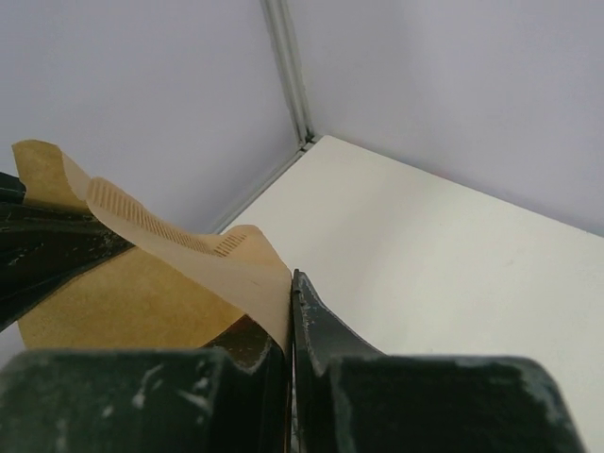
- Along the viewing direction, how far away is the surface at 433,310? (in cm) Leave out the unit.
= 50.6
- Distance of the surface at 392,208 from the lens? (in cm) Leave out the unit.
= 63.1
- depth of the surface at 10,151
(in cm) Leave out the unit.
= 44.7
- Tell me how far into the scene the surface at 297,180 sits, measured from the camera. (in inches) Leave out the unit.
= 28.2
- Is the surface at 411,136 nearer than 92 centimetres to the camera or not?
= yes
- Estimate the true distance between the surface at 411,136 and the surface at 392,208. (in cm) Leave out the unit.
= 13.3
